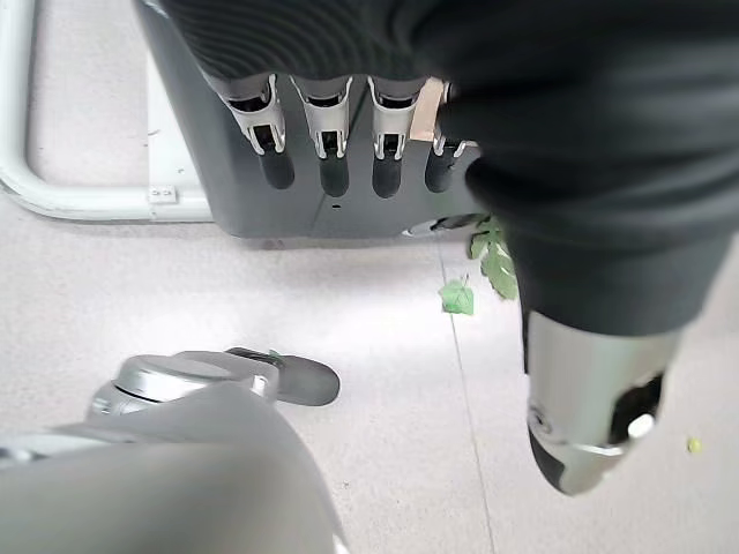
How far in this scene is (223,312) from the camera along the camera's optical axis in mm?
560

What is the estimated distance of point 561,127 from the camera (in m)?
0.049

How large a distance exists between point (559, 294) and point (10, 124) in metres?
0.736

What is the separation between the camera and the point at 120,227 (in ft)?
1.783

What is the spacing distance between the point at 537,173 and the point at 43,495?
19.6 centimetres

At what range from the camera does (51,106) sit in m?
0.535

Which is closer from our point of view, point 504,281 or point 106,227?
point 106,227

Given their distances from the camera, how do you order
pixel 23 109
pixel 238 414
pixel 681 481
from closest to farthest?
1. pixel 238 414
2. pixel 23 109
3. pixel 681 481

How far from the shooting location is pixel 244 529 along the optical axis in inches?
6.74

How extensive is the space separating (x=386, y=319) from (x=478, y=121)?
558 mm

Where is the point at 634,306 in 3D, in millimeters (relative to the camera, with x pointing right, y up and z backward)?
(43, -1, -60)

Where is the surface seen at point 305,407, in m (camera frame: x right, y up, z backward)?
(-0.113, -0.173, -0.568)

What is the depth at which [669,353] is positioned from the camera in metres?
0.066

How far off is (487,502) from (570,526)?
17.0cm

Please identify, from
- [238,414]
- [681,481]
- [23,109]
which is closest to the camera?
[238,414]

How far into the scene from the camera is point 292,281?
58.7 cm

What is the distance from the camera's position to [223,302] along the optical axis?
562 millimetres

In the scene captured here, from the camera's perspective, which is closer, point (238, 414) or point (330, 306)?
point (238, 414)

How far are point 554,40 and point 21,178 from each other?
2.258 ft

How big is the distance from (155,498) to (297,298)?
1.448 ft

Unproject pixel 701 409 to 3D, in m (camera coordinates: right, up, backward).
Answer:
(0.657, -0.226, -0.732)

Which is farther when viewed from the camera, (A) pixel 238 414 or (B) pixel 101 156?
(B) pixel 101 156

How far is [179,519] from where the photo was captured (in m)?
0.151
